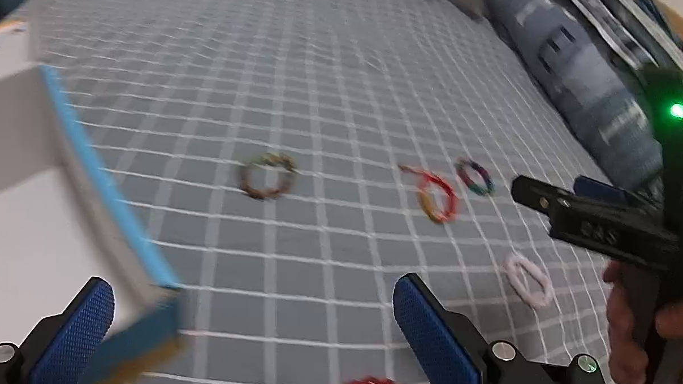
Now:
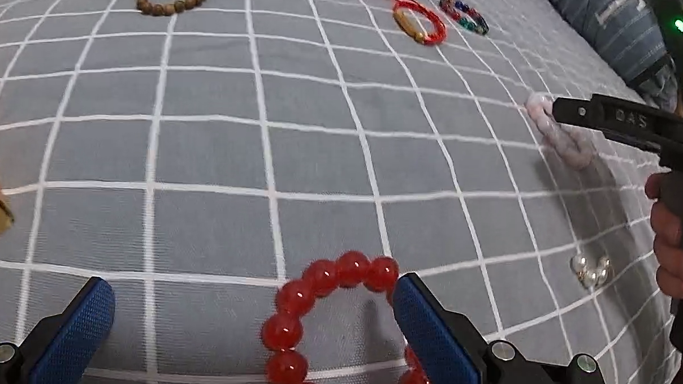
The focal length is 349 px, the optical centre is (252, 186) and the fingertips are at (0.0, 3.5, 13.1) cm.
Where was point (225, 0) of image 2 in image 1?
[302, 186]
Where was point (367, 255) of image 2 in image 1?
[381, 379]
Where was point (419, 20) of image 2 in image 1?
[437, 196]
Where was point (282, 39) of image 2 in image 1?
[342, 233]
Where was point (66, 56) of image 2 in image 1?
[198, 232]
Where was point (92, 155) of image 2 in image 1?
[232, 317]
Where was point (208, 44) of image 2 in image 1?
[294, 236]
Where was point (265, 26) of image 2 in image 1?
[330, 217]
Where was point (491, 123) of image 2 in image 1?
[471, 288]
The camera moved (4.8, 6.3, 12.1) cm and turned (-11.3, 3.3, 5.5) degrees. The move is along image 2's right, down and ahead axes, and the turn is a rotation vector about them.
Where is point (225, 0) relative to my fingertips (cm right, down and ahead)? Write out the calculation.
Match in image 1: (302, 186)
Lens distortion: too large to triangulate
Estimated depth ≈ 22.9 cm
Right of the camera ≈ -2.0 cm
Down from the camera ≈ -13.6 cm
From the fingertips = (right, down, depth) - fingertips = (-2.0, -13.6, 22.9) - (0.0, 3.5, 13.1) = (-2.0, -17.1, 9.8) cm
Between the fingers? no
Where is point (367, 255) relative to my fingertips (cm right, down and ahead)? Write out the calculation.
Match in image 1: (381, 379)
Lens distortion: too large to triangulate
Estimated depth ≈ 13.6 cm
Right of the camera ≈ 4.7 cm
Down from the camera ≈ 2.8 cm
From the fingertips = (right, down, depth) - fingertips = (4.7, 2.8, 13.6) - (0.0, 3.5, 13.1) = (4.7, -0.7, 0.5) cm
Between the fingers? maybe
